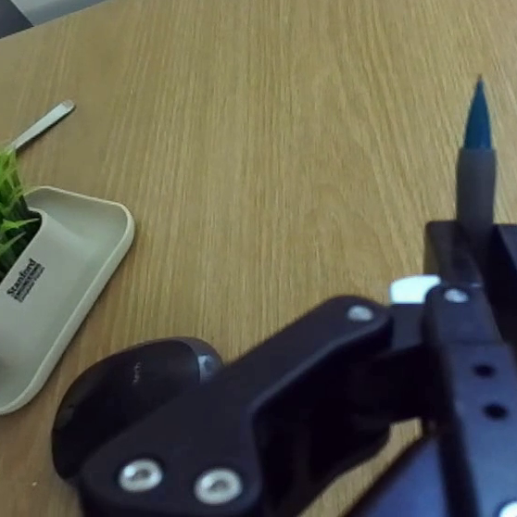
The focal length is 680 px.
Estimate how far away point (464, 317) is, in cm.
11.9
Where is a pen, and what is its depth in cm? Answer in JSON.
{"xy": [475, 154], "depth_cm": 15.5}
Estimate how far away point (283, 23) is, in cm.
49.9
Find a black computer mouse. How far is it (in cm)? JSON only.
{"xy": [155, 370], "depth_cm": 32.9}
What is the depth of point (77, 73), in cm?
55.6
